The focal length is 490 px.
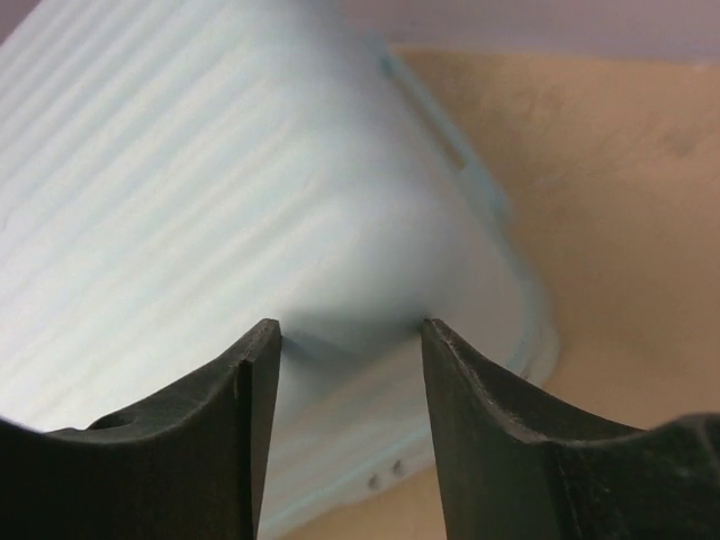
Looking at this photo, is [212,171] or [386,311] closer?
[386,311]

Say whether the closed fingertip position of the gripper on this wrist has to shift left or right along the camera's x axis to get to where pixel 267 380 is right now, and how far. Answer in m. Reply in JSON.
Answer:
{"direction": "left", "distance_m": 0.020}

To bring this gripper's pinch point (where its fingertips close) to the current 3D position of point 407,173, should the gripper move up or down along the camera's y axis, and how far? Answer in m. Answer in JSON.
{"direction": "up", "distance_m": 0.050}

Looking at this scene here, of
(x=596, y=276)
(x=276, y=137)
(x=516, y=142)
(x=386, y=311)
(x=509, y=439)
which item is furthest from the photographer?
(x=516, y=142)

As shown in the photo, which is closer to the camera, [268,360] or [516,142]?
[268,360]

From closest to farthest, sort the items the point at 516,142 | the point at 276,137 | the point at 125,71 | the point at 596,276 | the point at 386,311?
the point at 386,311 → the point at 276,137 → the point at 125,71 → the point at 596,276 → the point at 516,142

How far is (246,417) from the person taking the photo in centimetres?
9.8

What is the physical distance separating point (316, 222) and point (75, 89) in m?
0.213

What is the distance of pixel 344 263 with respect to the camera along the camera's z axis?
0.150 meters

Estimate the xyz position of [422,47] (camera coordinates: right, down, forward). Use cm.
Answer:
(6.4, -22.7, 50.1)

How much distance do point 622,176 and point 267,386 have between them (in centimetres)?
33.8

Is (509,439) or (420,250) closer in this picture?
(509,439)

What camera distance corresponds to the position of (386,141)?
17.5 centimetres

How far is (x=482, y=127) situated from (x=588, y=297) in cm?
17.9

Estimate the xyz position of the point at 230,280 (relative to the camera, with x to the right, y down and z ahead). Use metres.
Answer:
(-0.046, 0.004, 0.171)

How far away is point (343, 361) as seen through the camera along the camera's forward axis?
0.512 feet

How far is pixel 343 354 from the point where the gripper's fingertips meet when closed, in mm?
11

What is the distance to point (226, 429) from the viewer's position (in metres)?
0.084

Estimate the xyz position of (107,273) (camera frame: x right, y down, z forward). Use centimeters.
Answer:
(-10.8, 0.2, 20.6)

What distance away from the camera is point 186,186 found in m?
0.201

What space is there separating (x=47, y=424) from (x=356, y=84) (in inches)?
7.18

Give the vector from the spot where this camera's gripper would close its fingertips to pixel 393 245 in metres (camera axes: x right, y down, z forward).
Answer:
(0.013, -0.025, 0.001)

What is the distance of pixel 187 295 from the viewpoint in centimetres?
17.9

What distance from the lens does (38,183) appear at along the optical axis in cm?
26.4

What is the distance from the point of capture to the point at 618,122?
0.376 m

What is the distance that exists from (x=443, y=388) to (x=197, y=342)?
0.095 metres

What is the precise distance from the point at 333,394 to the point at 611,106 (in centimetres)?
34.5
